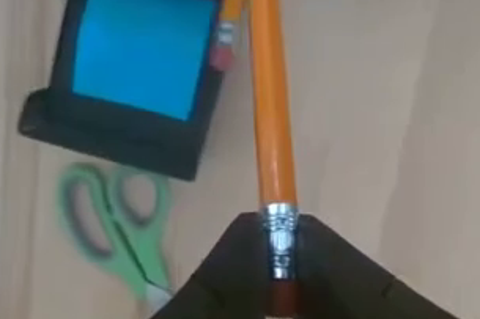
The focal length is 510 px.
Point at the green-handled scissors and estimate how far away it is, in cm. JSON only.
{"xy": [131, 260], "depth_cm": 35.1}
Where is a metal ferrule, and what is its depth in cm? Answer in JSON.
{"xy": [279, 228], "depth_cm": 10.2}
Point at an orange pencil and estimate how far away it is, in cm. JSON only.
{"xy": [276, 154], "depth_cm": 11.7}
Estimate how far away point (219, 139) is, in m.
0.33
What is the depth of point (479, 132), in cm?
33.1
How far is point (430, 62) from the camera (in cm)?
32.2
